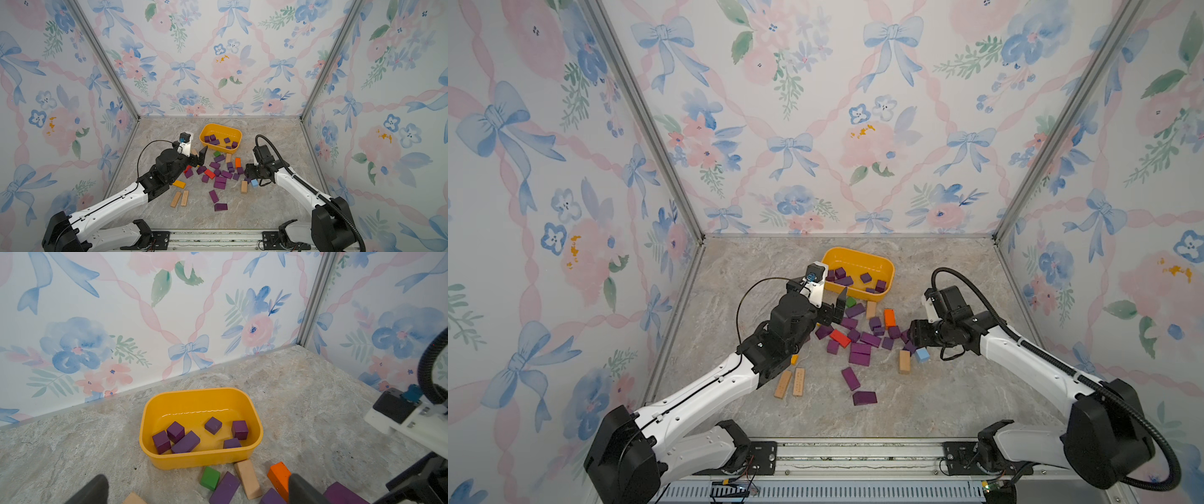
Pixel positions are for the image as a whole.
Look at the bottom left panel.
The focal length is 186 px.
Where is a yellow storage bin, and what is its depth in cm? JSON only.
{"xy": [195, 459], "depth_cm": 34.3}
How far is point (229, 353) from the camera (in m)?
0.686
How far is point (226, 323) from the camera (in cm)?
61.6
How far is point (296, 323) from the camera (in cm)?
75.3
